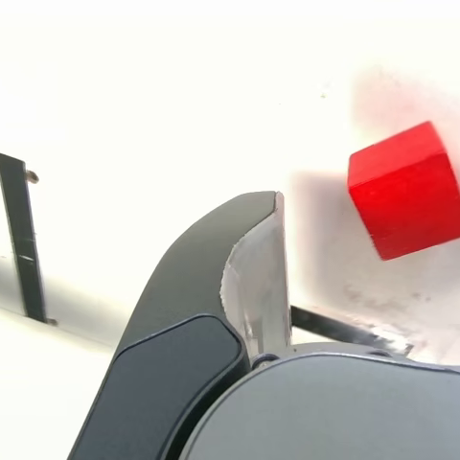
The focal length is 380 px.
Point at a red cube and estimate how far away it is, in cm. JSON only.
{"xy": [410, 190], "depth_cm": 14.9}
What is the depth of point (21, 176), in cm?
23.5
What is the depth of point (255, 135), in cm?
19.2
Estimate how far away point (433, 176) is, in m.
0.144
